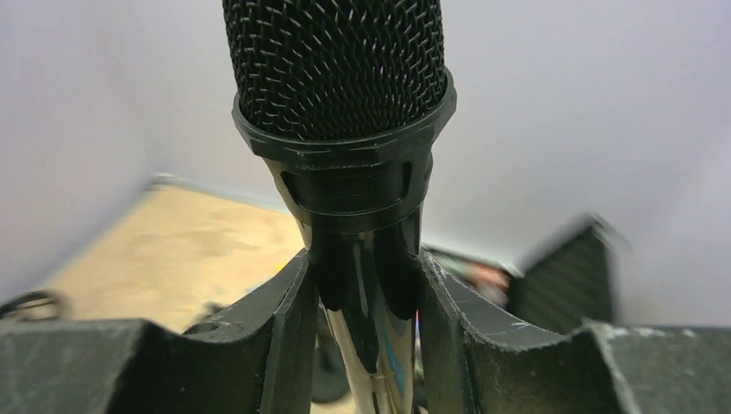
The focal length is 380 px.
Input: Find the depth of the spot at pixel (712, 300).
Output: 18.9 inches.
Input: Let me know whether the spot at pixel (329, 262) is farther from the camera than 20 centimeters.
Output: No.
